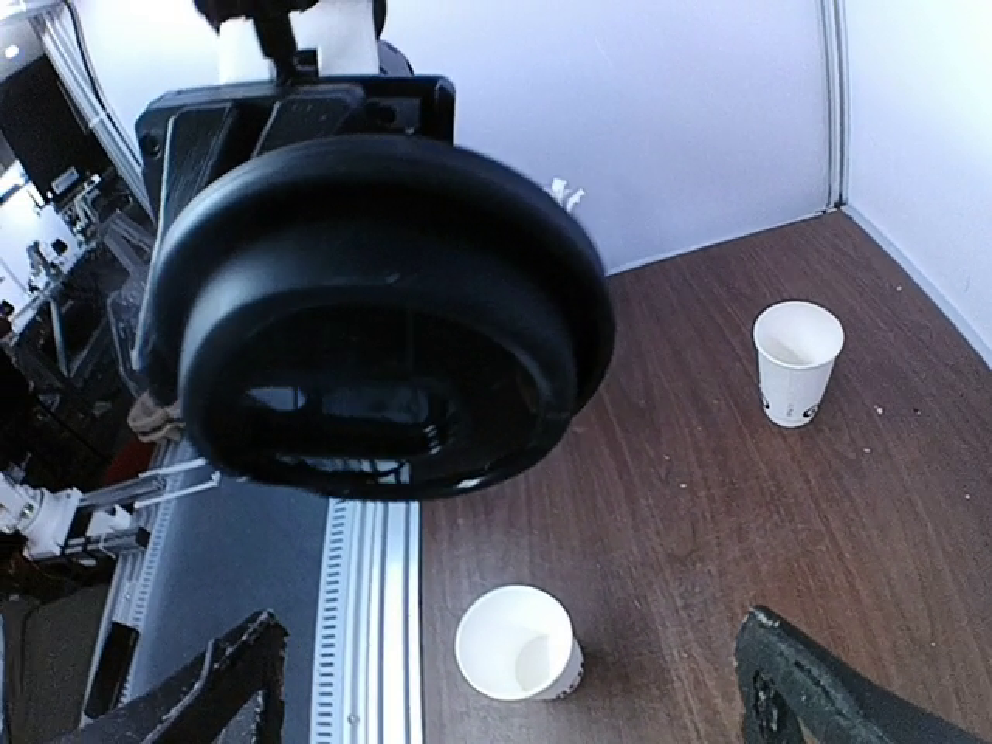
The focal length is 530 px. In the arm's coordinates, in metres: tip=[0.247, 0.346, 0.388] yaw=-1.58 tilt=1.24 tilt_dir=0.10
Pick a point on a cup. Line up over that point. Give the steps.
Cup: pixel (518, 651)
Going straight down, the gripper lands: below the picture
Error right in the picture ≈ -0.079 m
Error up in the picture ≈ 0.078 m
Picture right, in the arm's axes = (cos(yaw), sin(yaw)) = (cos(-1.58), sin(-1.58)) = (-0.009, -1.000)
Picture up, in the arm's axes = (-sin(yaw), cos(yaw)) = (1.000, -0.009)
Move = error right × picture right + error up × picture up = -0.079 × (-0.009, -1.000) + 0.078 × (1.000, -0.009) = (0.079, 0.078) m
New position = tip + move = (0.247, 0.346) + (0.079, 0.078) = (0.326, 0.424) m
Length of the move = √(0.079² + 0.078²) = 0.111 m
Already lined up (within 0.02 m)? 0.111 ≥ 0.02, so no
